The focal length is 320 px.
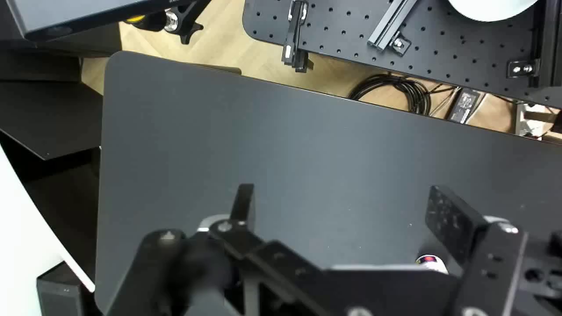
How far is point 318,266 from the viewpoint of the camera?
0.70 m

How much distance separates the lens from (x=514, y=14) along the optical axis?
448mm

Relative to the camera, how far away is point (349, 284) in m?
0.08

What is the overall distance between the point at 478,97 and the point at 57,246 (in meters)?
1.67

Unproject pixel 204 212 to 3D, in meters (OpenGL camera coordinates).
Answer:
(-0.177, -0.119, -0.730)

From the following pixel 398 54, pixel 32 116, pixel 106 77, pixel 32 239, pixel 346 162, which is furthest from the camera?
pixel 32 239

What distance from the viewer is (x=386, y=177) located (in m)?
0.62

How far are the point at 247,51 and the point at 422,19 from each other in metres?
1.04

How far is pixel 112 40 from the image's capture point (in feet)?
4.88

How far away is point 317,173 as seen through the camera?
0.65 meters

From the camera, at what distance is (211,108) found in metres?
0.67

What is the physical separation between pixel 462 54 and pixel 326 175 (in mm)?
312

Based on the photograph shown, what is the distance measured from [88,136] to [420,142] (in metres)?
1.11

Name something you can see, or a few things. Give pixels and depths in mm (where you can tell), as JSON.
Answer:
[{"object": "table", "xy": [308, 141], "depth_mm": 642}, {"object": "perforated black platform", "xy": [343, 30], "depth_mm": 542}, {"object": "bottle", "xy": [432, 262]}]

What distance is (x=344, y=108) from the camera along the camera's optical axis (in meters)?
0.61

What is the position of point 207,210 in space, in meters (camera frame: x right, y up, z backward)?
(-0.171, -0.116, -0.728)

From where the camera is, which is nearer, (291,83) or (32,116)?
(32,116)
